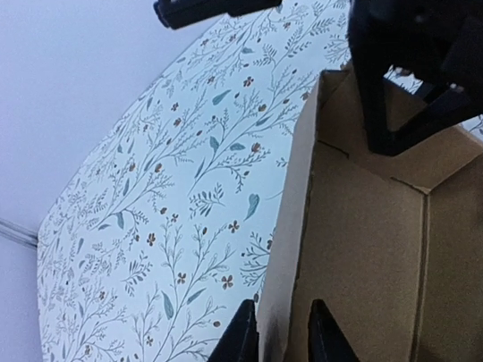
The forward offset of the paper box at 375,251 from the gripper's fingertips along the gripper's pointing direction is 5.2 cm.
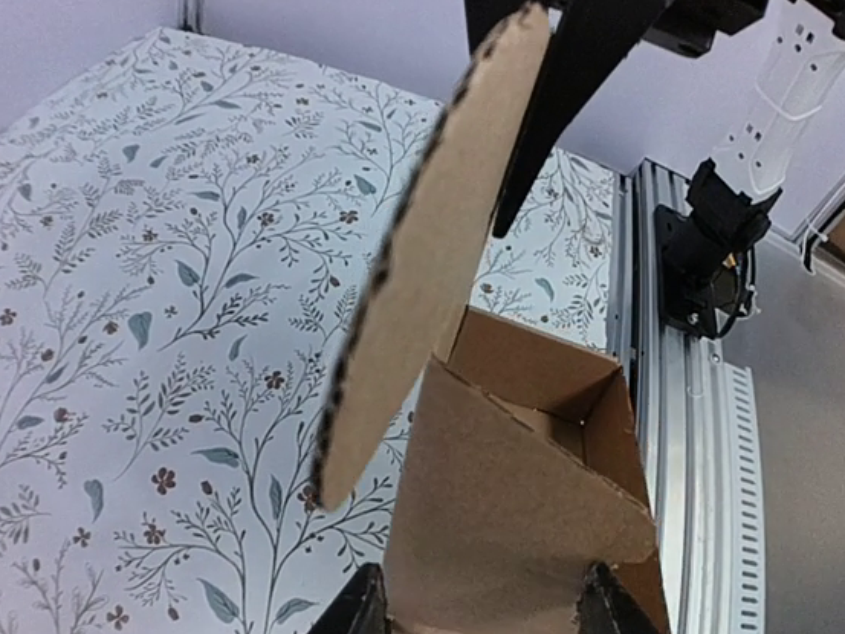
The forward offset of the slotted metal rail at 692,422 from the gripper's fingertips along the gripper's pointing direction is 29.4 cm.
